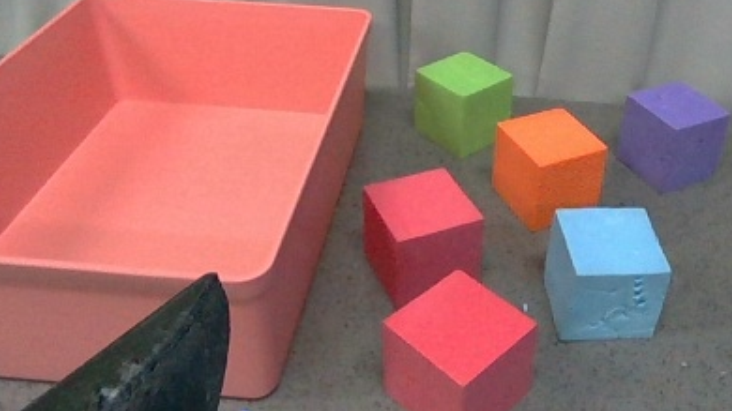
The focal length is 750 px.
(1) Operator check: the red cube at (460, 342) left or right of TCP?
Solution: left
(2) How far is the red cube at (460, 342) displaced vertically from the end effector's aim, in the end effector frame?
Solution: 201 mm down
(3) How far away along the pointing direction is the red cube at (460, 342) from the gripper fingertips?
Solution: roughly 207 mm
